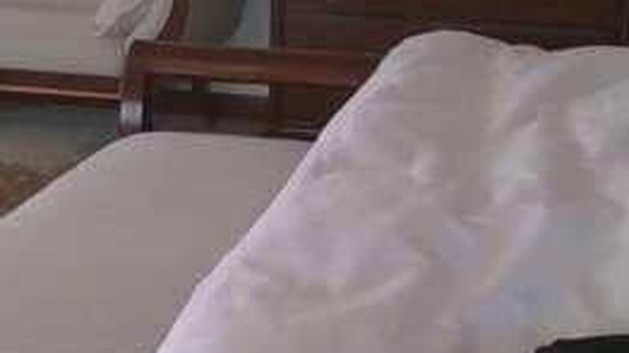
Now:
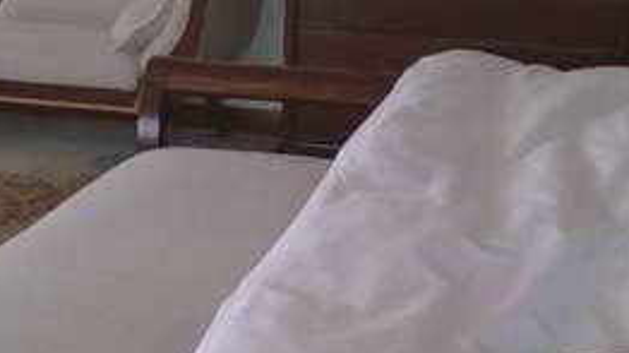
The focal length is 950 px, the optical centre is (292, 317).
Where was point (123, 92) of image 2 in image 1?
[107, 78]
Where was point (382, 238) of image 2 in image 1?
[362, 217]
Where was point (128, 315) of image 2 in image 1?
[108, 300]
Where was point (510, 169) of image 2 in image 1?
[494, 147]
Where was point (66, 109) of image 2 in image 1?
[50, 96]
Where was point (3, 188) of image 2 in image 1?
out of view
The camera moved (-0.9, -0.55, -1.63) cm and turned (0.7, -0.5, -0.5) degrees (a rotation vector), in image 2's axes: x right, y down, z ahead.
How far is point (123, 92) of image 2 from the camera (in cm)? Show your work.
Match in image 1: (107, 78)
Lens distortion: small
Without the rotation = (107, 78) rotated by (-0.7, 0.5, 0.5) degrees = (118, 89)
Disparity in x = 118 - 123 = -5 px, too small to triangulate
Depth ≈ 303.4 cm
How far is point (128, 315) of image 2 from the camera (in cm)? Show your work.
Match in image 1: (108, 300)
Lens distortion: small
Without the rotation = (108, 300) rotated by (-0.7, 0.5, 0.5) degrees = (117, 310)
Disparity in x = 117 - 128 = -11 px
Pixels from centre = 117 - 292 = -175 px
Depth = (focal length × move right - pixels from centre × move ahead) / disparity = (950 × (-0.9) - (-175) × (-1.63)) / (-11) = (-855 - 285.25) / (-11) = -1140.25 / (-11) = 103.7 cm
